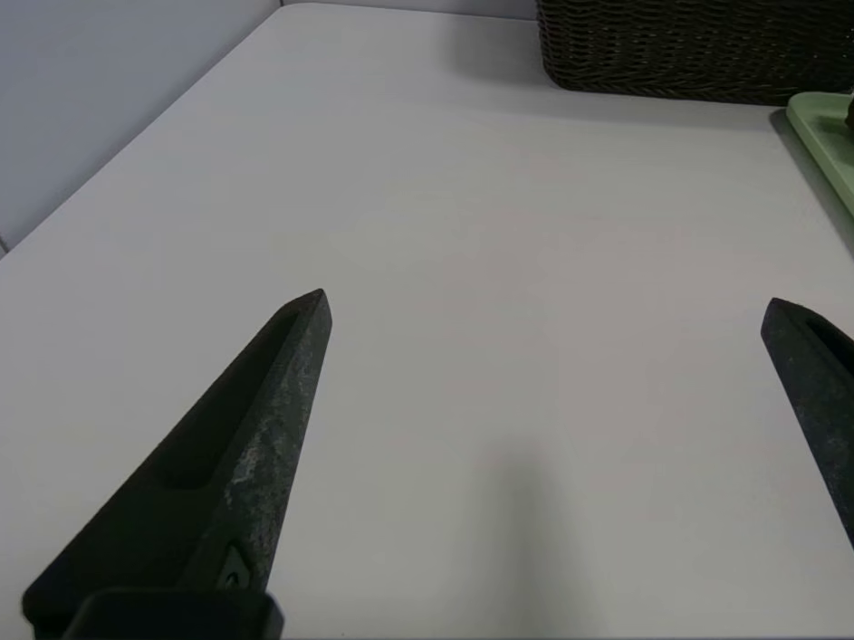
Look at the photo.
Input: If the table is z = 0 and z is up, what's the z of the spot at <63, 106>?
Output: 1.3 in
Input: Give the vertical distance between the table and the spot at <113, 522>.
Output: 4.3 in
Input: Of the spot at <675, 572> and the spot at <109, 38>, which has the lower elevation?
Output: The spot at <675, 572>
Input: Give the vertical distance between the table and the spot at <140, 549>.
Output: 4.3 in
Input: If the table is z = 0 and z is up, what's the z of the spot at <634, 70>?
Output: 0.8 in
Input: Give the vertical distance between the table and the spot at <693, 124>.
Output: 0.0 in
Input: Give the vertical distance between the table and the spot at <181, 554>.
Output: 4.4 in
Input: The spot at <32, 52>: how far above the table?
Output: 2.5 in
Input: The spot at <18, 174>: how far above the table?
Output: 0.8 in
